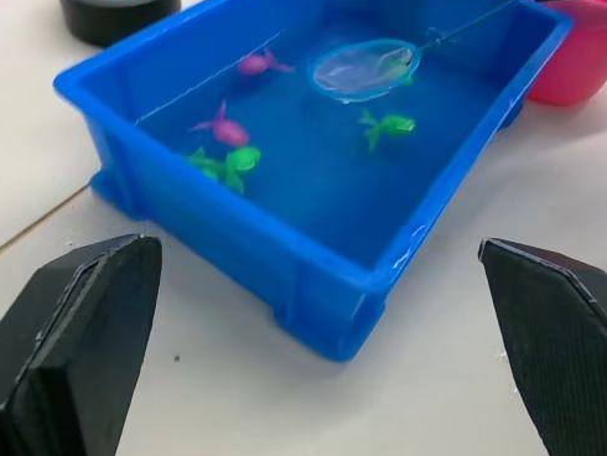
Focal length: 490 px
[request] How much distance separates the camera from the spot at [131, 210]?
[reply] About 26.4 cm.
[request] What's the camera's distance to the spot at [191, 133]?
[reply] About 30.2 cm.
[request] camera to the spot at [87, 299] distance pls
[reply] About 6.6 cm.
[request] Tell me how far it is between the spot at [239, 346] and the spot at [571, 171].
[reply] About 27.1 cm.
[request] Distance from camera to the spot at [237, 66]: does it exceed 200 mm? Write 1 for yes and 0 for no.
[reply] 1
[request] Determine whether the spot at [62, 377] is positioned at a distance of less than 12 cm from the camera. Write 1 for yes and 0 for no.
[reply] 1
